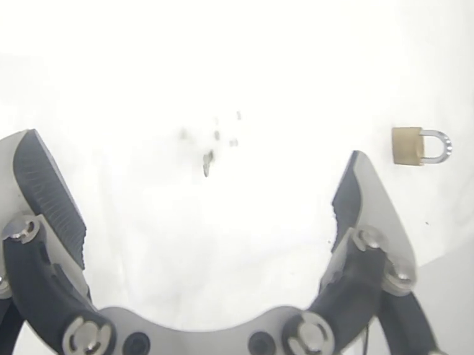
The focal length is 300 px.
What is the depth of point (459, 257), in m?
1.359
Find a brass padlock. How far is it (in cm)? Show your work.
Location: (409, 138)
Edges: (422, 128), (422, 164)
Span in pixels = 164 − 128 = 36 px
Physical span ≈ 4.1 cm
Distance from the camera = focal length × physical span ÷ span in pixels = 300 × 4.1 ÷ 36 = 34.2 cm
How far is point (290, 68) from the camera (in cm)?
30.2
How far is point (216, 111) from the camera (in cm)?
27.2
